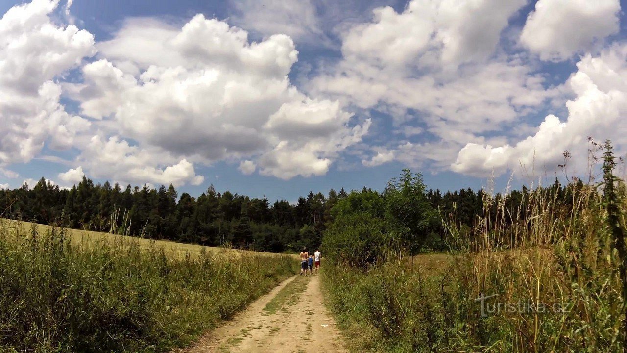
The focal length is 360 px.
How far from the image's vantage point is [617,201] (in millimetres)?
2203

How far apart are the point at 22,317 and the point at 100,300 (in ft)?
3.23

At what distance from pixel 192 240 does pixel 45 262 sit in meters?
76.9

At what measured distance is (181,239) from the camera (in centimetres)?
7725

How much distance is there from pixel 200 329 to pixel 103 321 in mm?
2313

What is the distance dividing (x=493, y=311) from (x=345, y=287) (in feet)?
23.0

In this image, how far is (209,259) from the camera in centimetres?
1338

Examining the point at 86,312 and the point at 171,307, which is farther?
the point at 171,307

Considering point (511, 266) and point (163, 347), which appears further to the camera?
point (163, 347)

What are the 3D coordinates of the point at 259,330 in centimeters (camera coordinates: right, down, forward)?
(-121, 347, 807)

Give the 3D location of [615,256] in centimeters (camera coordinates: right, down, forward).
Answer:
(198, 52, 234)

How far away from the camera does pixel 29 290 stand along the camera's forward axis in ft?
16.6

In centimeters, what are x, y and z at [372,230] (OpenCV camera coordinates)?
(239, 219, 1448)

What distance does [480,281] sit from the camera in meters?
3.97

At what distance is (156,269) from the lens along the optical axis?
30.6 ft

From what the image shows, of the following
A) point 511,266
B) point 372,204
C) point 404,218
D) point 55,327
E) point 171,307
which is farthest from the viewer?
point 372,204

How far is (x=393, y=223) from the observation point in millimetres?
20500

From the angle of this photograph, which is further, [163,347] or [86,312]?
[163,347]

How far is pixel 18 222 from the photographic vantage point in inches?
249

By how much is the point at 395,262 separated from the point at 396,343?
1.82m

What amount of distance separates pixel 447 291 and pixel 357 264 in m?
8.58

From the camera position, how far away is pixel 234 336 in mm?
7566

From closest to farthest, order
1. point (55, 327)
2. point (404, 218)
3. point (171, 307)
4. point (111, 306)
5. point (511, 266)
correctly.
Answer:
point (511, 266) < point (55, 327) < point (111, 306) < point (171, 307) < point (404, 218)
